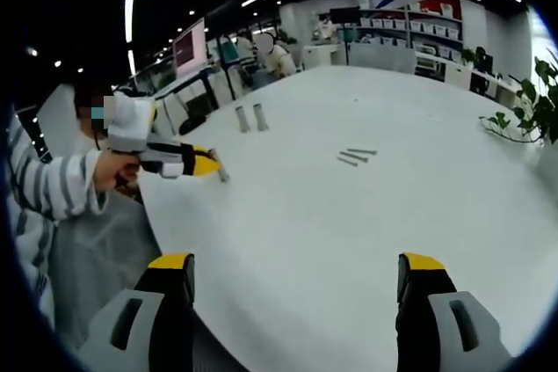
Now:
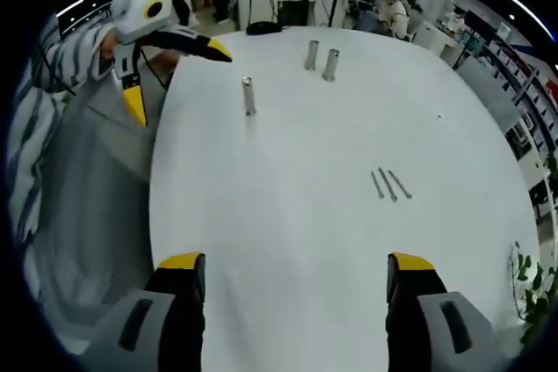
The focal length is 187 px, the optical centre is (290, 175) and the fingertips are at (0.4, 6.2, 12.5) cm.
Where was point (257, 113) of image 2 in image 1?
[230, 177]
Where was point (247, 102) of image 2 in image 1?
[219, 172]
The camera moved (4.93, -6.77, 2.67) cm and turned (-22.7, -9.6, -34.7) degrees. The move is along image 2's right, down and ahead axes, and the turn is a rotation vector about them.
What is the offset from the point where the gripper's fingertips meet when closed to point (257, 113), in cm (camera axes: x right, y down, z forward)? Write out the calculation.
Same point in image 1: (230, 177)
Lens distortion: small
With the camera's turn undone = (230, 177) rotated by (22.7, 9.6, 34.7) degrees = (290, 76)
Shift in y = 76 - 113 = -37 px
Pixels from centre = 76 - 175 = -99 px
Depth = (focal length * move down - pixels from centre * move ahead) / shift = (187 * (-6.77) - (-99) * 2.67) / (-37) = (-1265.99 - (-264.33)) / (-37) = -1001.66 / (-37) = 27.1 cm
Right of the camera ≈ -5.2 cm
Down from the camera ≈ -9.3 cm
Offset = (right, down, depth) - fingertips = (-5.2, -9.3, 27.1) - (0.4, 6.2, 12.5) = (-5.6, -15.5, 14.6) cm
Would the fingertips close on that exact spot? no
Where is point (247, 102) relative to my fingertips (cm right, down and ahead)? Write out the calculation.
Same point in image 1: (219, 172)
Lens distortion: small
With the camera's turn undone = (219, 172) rotated by (22.7, 9.6, 34.7) degrees = (283, 64)
Shift in y = 64 - 102 = -38 px
Pixels from centre = 64 - 175 = -111 px
Depth = (focal length * move down - pixels from centre * move ahead) / shift = (187 * (-6.77) - (-111) * 2.67) / (-38) = (-1265.99 - (-296.37)) / (-38) = -969.62 / (-38) = 25.5 cm
Right of the camera ≈ -6.4 cm
Down from the camera ≈ -10.7 cm
Offset = (right, down, depth) - fingertips = (-6.4, -10.7, 25.5) - (0.4, 6.2, 12.5) = (-6.8, -16.9, 13.0) cm
Would the fingertips close on that exact spot? no
